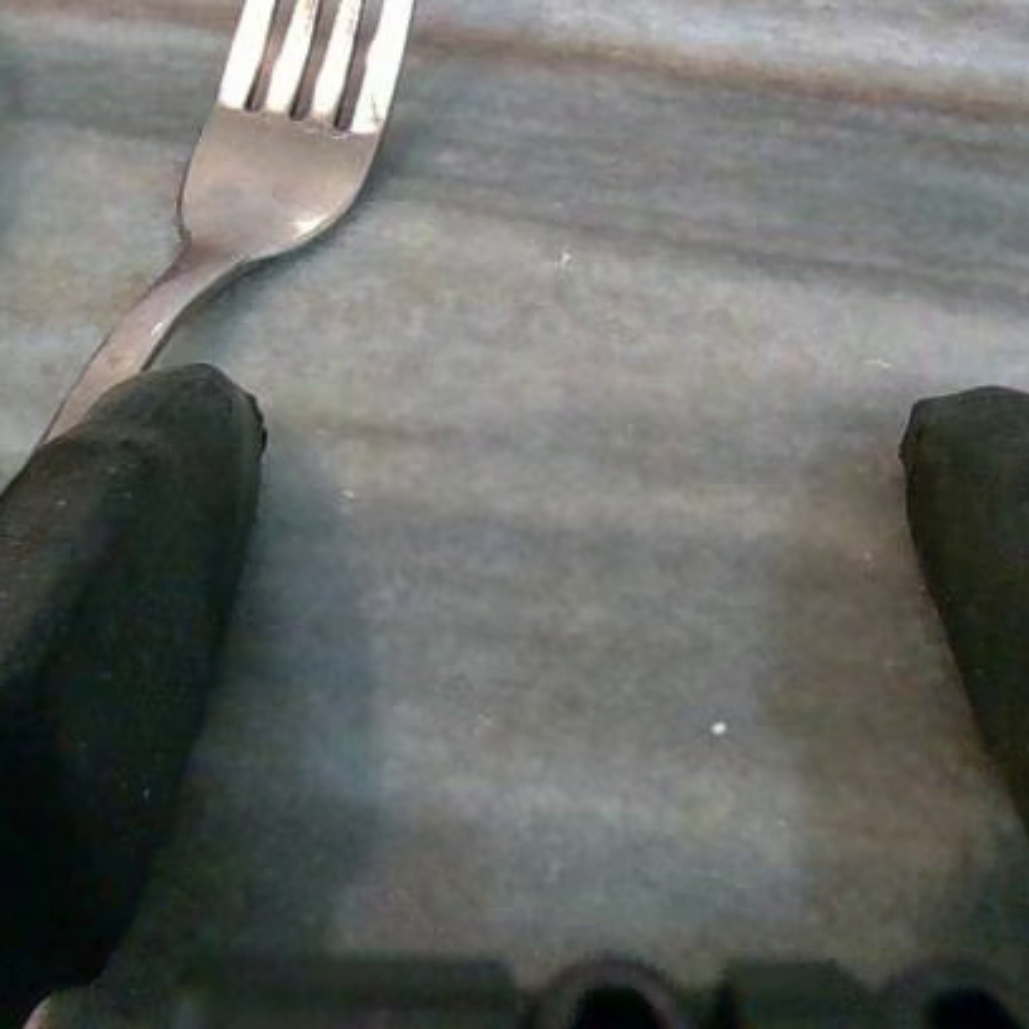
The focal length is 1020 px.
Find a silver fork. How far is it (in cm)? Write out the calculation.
Position in the image: (281, 160)
Edge pixels: (210, 115), (364, 179)
Span in the image = sqrt((364 - 210)^2 + (179 - 115)^2) = 167 px
True span: about 2.0 cm
Distance = focal length * true span / span in the image = 1020 * 2.0 / 167 = 12.2 cm
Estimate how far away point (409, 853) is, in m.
0.081
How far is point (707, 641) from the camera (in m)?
0.092
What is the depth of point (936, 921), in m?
0.080
